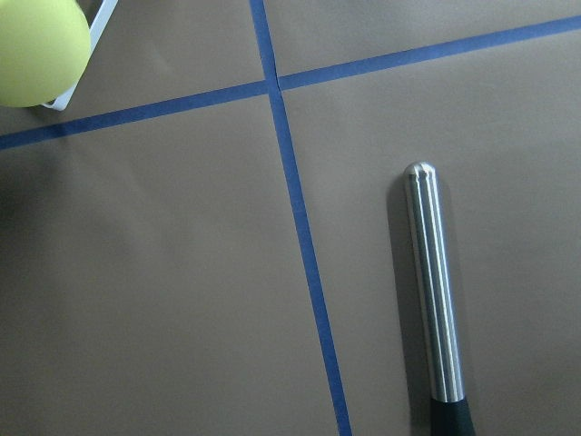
(1) Work out how far pixel <553, 143> is from the camera's viewpoint. Reply in plain English.
Solution: The distance from the camera to pixel <553, 143> is 31.5 cm.
(2) depth of pixel <143, 51>
Reply in plain English.
Solution: From the look of it, pixel <143, 51> is 30.4 cm from the camera.
(3) From this vantage point, how far off is pixel <208, 213>? Reply in plain English.
Solution: From the lens, pixel <208, 213> is about 31.5 cm away.
(4) Say whether pixel <32, 360> is located less than 21 cm from the camera that shot this.
Solution: no
(5) Depth to pixel <275, 23>, please. Reply in plain English.
Solution: The distance from the camera to pixel <275, 23> is 30.4 cm.
